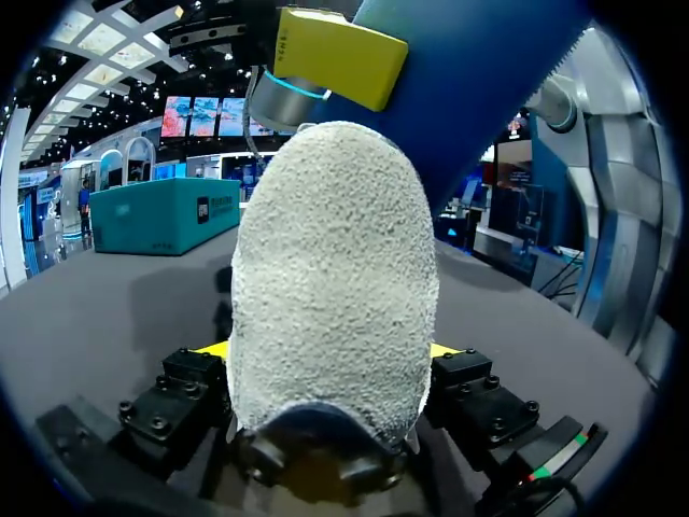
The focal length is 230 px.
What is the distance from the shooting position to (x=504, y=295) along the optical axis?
26.1cm

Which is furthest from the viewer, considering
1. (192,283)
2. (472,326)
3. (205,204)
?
(205,204)

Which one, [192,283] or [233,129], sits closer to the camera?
[192,283]

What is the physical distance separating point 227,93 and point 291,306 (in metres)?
5.831

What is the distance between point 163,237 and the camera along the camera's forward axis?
1.055 ft

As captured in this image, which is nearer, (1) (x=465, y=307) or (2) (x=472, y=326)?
(2) (x=472, y=326)

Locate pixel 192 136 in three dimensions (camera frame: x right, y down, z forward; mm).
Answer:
(-3258, -2736, 3809)

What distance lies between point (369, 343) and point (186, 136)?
5.740 m

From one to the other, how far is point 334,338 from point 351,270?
0.017 m

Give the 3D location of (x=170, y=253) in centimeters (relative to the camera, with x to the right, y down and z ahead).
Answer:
(-30.1, -0.8, 33.2)

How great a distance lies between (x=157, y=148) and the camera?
3564mm

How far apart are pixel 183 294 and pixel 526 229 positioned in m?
2.674

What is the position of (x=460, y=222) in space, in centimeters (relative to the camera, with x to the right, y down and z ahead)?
(148.1, -43.2, 244.6)

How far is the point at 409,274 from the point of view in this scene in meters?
0.058

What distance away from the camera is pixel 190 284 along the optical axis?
24.2cm

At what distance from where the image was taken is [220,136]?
405.8 cm

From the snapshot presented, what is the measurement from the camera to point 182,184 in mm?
321

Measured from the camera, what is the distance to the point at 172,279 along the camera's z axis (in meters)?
0.248

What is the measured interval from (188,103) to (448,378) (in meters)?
6.039

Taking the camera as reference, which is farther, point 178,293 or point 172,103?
point 172,103

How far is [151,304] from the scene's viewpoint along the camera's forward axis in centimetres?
18.2

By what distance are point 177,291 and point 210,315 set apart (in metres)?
0.080

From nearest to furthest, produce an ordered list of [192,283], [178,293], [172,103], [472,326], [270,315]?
[270,315]
[472,326]
[178,293]
[192,283]
[172,103]
